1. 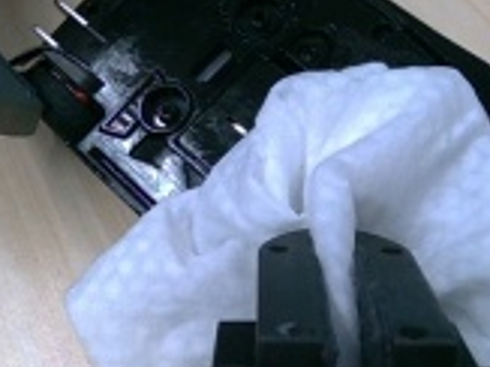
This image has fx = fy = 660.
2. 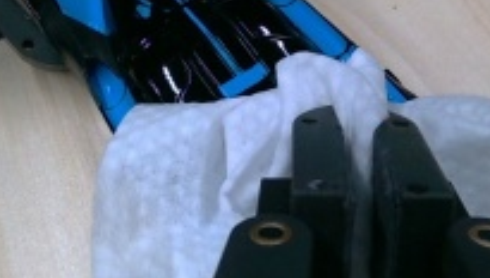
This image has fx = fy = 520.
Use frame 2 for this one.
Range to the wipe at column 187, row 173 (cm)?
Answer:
Depth: 10.2 cm.
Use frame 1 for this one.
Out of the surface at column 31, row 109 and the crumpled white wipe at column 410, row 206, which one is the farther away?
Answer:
Probably the surface at column 31, row 109.
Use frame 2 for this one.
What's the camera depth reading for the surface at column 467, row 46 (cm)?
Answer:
Roughly 15.3 cm from the viewpoint.
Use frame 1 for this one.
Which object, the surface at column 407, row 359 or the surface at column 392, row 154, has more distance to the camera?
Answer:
I think the surface at column 392, row 154.
